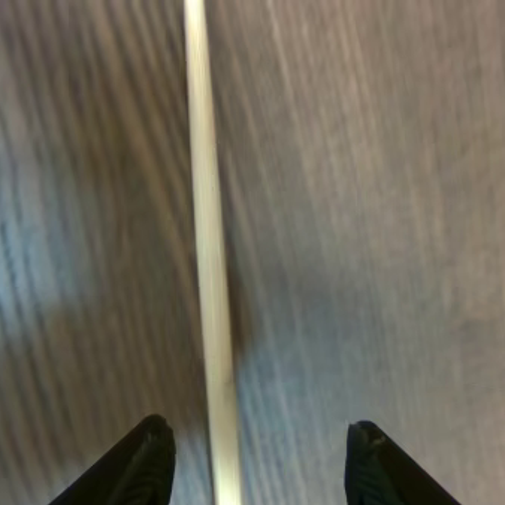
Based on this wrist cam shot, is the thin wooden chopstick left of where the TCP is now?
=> yes
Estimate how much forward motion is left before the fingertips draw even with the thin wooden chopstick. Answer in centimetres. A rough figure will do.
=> about 5 cm
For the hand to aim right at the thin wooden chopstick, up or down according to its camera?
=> up
